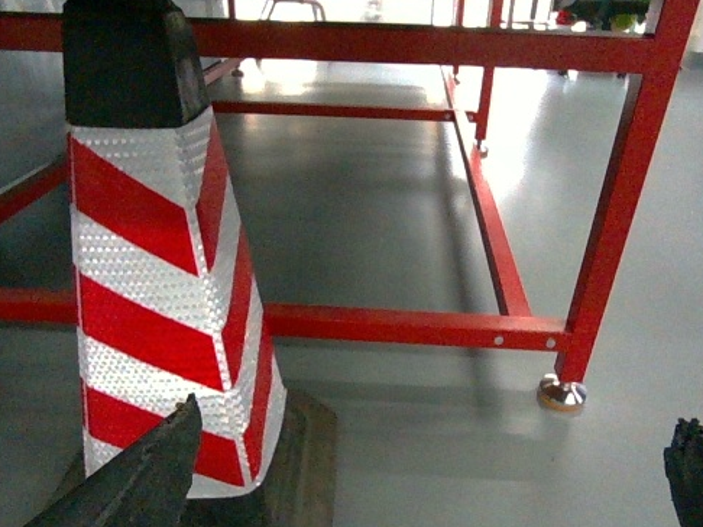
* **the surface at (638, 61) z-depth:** 67.3 centimeters
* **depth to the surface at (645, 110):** 70.3 centimeters
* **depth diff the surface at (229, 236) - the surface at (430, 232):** -92.1 centimeters
